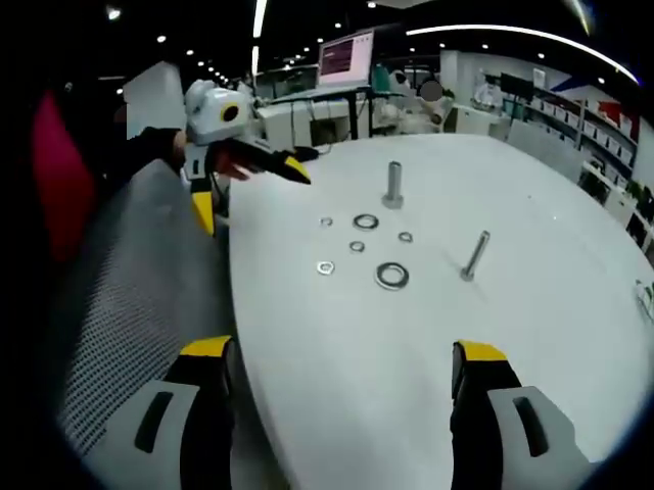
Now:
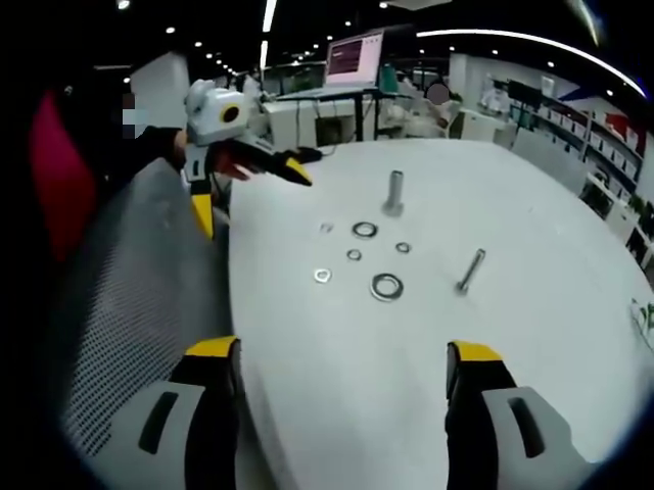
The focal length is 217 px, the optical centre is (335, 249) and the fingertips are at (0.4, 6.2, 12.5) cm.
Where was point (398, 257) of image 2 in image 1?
[402, 246]
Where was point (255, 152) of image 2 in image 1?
[255, 151]
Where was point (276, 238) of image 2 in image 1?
[277, 234]
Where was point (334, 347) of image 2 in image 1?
[340, 339]
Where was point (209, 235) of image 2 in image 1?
[210, 232]
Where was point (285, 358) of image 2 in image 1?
[288, 354]
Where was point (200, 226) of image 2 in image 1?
[201, 223]
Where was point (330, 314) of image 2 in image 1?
[335, 306]
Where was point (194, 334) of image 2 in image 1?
[195, 332]
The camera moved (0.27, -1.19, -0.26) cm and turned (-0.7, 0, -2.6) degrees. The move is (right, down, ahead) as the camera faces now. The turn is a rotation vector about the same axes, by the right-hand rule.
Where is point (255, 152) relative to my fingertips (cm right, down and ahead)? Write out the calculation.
In image 1: (255, 151)
Lens distortion: too large to triangulate
Depth by eye: about 26.3 cm
Right of the camera: about -10.9 cm
Down from the camera: about -13.4 cm
From the fingertips = (right, down, depth) - fingertips = (-10.9, -13.4, 26.3) - (0.4, 6.2, 12.5) = (-11.3, -19.6, 13.8) cm
Would the fingertips close on that exact spot? no
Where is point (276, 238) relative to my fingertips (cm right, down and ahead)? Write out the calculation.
In image 1: (277, 234)
Lens distortion: small
Corrected for the turn = (277, 234) rotated by (0.7, 0, 2.6) degrees = (278, 229)
Disparity in y = 229 - 238 = -9 px, too small to triangulate
Depth by eye: about 29.2 cm
Right of the camera: about -8.1 cm
Down from the camera: about -1.6 cm
From the fingertips = (right, down, depth) - fingertips = (-8.1, -1.6, 29.2) - (0.4, 6.2, 12.5) = (-8.5, -7.8, 16.7) cm
Would the fingertips close on that exact spot? no
